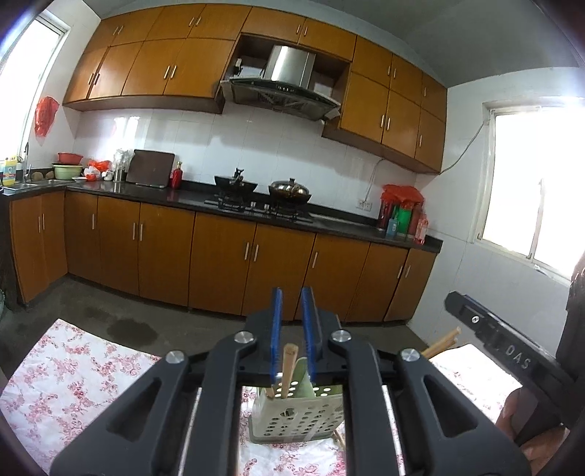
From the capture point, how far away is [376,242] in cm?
148.3

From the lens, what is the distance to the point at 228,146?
1653mm

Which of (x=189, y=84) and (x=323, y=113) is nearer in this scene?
(x=189, y=84)

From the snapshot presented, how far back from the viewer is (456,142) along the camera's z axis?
58.45 inches

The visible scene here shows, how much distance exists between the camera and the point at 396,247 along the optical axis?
152.8 cm

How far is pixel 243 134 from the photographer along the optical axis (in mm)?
1652

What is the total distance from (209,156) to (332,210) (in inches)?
44.71

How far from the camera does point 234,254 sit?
1317 mm

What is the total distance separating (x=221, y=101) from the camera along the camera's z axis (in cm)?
140.1

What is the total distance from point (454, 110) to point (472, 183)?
0.81m

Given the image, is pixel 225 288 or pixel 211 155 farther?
pixel 211 155

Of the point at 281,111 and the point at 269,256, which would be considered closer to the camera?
the point at 269,256

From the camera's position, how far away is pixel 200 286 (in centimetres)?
132.7

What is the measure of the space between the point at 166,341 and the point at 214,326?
351 millimetres

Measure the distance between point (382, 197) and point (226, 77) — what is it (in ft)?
5.44

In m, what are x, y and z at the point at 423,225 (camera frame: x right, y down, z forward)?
(1.090, -0.110, 1.627)

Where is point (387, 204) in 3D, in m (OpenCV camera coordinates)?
(0.883, -0.319, 1.910)

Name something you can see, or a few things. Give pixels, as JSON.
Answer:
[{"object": "wooden chopstick", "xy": [287, 369]}]
